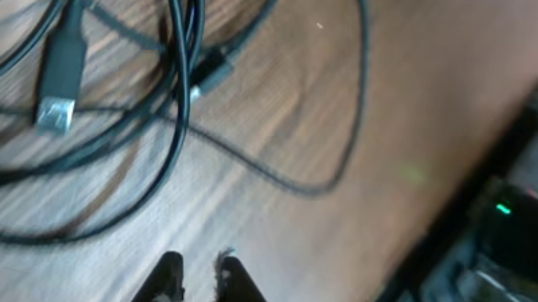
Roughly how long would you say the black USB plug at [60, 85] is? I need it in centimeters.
4
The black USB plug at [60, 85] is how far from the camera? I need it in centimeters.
16
